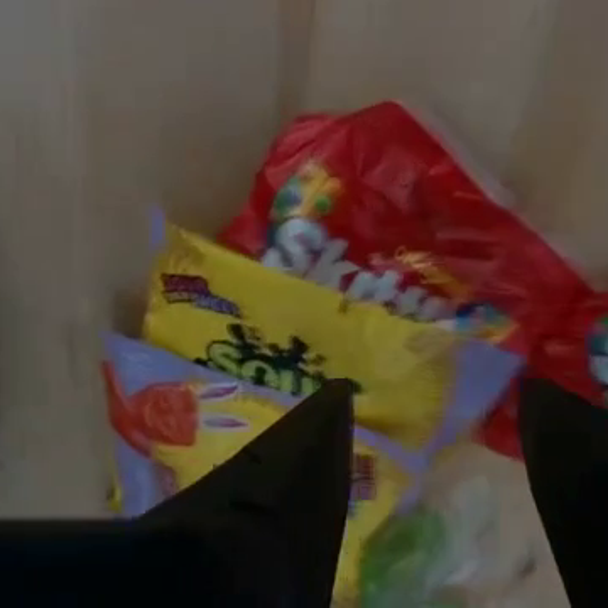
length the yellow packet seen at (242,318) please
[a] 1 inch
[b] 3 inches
b
